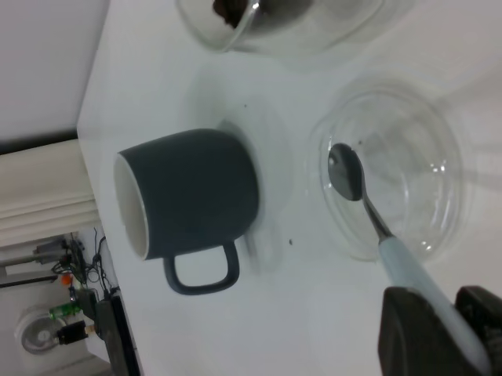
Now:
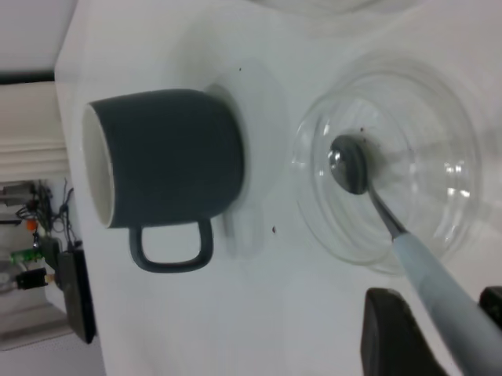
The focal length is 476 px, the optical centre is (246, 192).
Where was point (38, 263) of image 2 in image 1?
[77, 316]
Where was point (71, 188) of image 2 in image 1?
[103, 237]
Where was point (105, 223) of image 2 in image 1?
[142, 256]
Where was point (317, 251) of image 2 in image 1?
[330, 254]
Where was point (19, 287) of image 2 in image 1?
[60, 342]
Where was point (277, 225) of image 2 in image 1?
[293, 237]
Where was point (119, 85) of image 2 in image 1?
[138, 134]
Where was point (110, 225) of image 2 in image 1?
[147, 257]
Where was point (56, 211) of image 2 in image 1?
[90, 262]
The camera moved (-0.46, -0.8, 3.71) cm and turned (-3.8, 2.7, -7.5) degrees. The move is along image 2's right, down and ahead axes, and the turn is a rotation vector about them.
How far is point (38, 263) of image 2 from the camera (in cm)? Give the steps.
In image 1: (77, 316)
Lens distortion: small
With the camera's turn undone = (77, 316) rotated by (3.8, -2.7, 7.5) degrees = (41, 260)
Shift in x = 41 - 38 = 3 px, too small to triangulate
Estimated depth: about 227.0 cm
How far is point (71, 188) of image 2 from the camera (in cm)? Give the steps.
In image 1: (103, 237)
Lens distortion: small
With the camera's turn undone = (103, 237) rotated by (3.8, -2.7, 7.5) degrees = (76, 185)
Shift in x = 76 - 71 = 5 px, too small to triangulate
Estimated depth: about 127.7 cm
